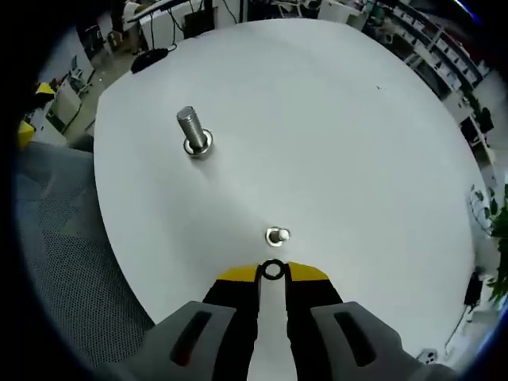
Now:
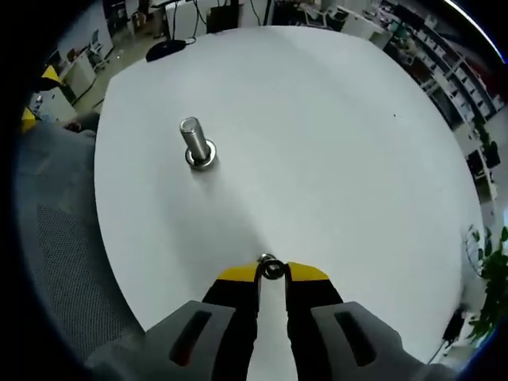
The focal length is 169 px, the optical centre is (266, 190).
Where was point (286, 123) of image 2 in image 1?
[276, 107]
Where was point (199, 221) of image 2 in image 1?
[203, 207]
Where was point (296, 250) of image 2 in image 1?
[303, 224]
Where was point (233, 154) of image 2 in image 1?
[229, 140]
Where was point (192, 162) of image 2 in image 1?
[190, 151]
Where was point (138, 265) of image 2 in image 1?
[146, 263]
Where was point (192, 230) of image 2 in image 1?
[197, 217]
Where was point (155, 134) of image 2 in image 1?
[151, 134]
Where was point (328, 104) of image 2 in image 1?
[313, 86]
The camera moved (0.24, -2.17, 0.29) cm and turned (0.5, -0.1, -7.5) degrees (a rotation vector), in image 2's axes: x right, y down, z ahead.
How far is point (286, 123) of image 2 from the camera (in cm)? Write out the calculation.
Match in image 1: (276, 107)
Lens distortion: too large to triangulate
Estimated depth ≈ 21.6 cm
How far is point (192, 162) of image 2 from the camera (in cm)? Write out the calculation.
Match in image 1: (190, 151)
Lens distortion: too large to triangulate
Estimated depth ≈ 17.1 cm
